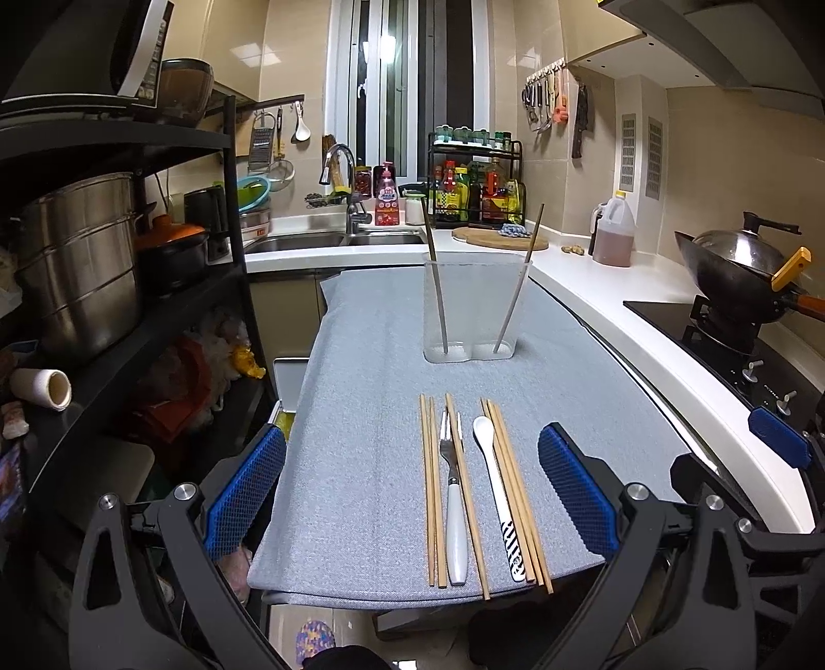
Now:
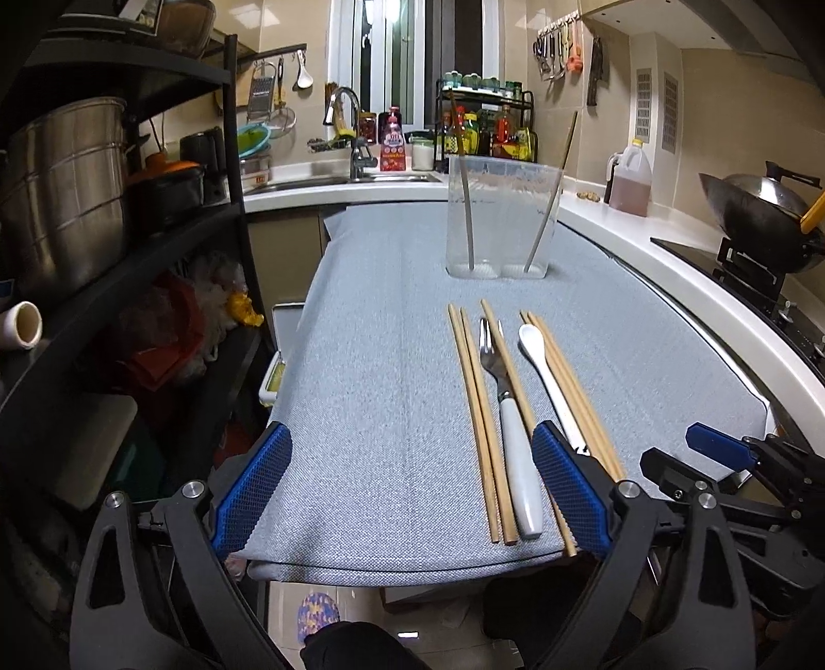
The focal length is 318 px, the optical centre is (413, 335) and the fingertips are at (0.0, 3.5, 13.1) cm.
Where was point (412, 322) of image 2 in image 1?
[389, 412]
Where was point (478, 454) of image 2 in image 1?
[427, 525]
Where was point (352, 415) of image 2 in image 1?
[339, 493]
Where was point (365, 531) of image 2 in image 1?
[345, 573]
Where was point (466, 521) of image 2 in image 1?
[413, 571]
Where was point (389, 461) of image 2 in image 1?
[363, 528]
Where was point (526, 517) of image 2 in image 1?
[454, 571]
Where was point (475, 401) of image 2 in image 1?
[429, 484]
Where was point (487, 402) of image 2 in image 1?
[438, 485]
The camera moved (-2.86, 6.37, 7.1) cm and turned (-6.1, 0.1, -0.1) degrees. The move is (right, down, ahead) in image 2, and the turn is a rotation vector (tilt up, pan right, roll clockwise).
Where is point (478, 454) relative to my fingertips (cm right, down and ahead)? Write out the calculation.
Match in image 1: (427, 525)
Lens distortion: noticeable, but triangulation still works here
With the camera's turn undone = (427, 525) rotated by (6.1, -0.1, 0.1) degrees = (425, 482)
Shift in x = 425 - 478 = -53 px
Pixels from centre = 425 - 413 = 12 px
Depth = (focal length · move right - pixels from centre · move ahead) / shift = (318 · (-2.86) - 12 · 7.1) / (-53) = (-909.48 - 85.2) / (-53) = -994.68 / (-53) = 18.8 cm
Right of the camera ≈ 4.1 cm
Down from the camera ≈ 7.5 cm
From the fingertips = (right, down, depth) - fingertips = (4.1, 7.5, 18.8) - (0.0, 3.5, 13.1) = (4.1, 4.0, 5.7) cm
Would closing now pinch that exact spot? no
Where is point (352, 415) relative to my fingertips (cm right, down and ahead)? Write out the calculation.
Match in image 1: (339, 493)
Lens distortion: too large to triangulate
Depth ≈ 20.5 cm
Right of the camera ≈ -4.1 cm
Down from the camera ≈ 5.3 cm
From the fingertips = (right, down, depth) - fingertips = (-4.1, 5.3, 20.5) - (0.0, 3.5, 13.1) = (-4.1, 1.8, 7.4) cm
Would closing now pinch that exact spot? no
